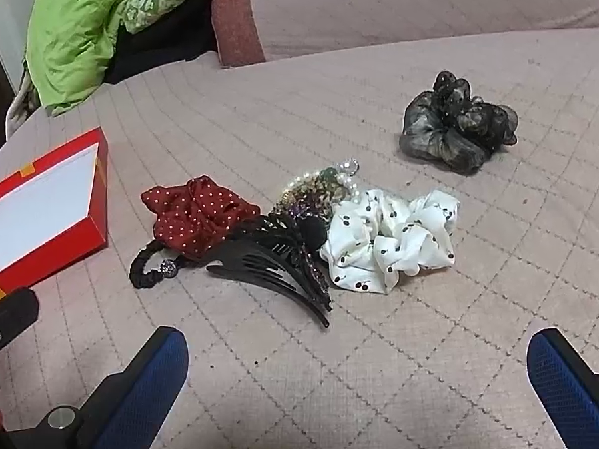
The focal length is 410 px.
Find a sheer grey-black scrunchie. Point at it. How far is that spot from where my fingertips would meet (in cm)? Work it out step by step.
Where the fingertips would meet: pixel (363, 323), depth ≈ 12.9 cm
Sheer grey-black scrunchie: pixel (455, 131), depth ≈ 32.5 cm
Ahead = object depth - fingertip depth = 32.5 - 12.9 = 19.6 cm
Right of the fingertips ≈ 7.7 cm
Down from the fingertips ≈ -10.1 cm
Total distance = √(ahead² + right² + down²) = √(19.6² + 7.7² + (-10.1)²) = 23.4 cm
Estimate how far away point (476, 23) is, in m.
0.616
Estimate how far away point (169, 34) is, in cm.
68.3
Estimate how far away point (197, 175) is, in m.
0.385
